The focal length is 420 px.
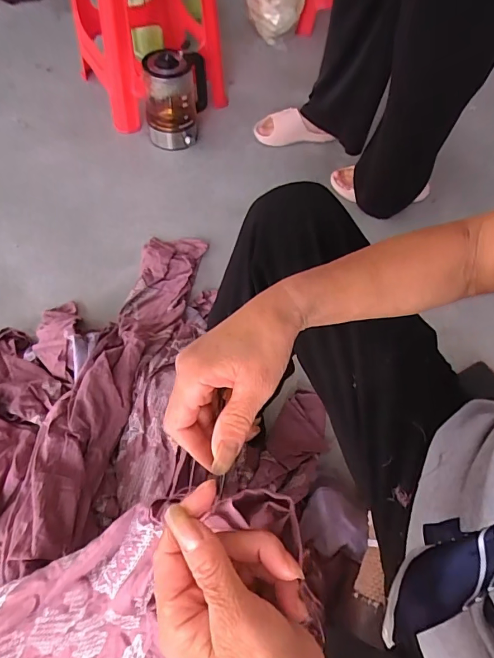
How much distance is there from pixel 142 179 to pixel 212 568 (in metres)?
1.00

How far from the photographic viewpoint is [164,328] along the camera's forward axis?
80.0 centimetres

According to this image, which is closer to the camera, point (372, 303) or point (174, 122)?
point (372, 303)

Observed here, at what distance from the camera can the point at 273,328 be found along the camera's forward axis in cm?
26.0

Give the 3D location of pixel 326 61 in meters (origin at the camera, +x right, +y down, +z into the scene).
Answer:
(0.191, -0.647, 1.003)

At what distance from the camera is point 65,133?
1111 mm

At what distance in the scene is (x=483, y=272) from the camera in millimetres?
333

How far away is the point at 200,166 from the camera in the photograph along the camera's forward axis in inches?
44.26

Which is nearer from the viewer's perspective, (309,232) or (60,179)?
(309,232)

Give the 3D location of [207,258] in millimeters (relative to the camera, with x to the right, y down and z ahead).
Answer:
(-88, -158, 929)

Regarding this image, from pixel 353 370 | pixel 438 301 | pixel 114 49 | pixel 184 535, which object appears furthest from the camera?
pixel 114 49

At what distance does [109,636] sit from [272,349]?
354 mm

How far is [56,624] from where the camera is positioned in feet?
1.35

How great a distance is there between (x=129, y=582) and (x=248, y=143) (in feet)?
3.65

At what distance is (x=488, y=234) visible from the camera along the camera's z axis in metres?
0.33

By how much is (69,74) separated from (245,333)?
1343mm

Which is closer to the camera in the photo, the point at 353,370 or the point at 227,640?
the point at 227,640

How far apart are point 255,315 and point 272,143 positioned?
3.377ft

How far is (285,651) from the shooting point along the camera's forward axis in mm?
191

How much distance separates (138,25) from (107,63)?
34.4 cm

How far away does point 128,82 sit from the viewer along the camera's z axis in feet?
3.32

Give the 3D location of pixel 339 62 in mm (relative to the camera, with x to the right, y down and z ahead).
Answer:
(225, -646, 1009)

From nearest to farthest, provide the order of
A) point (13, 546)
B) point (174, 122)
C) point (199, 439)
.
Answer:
point (199, 439), point (13, 546), point (174, 122)
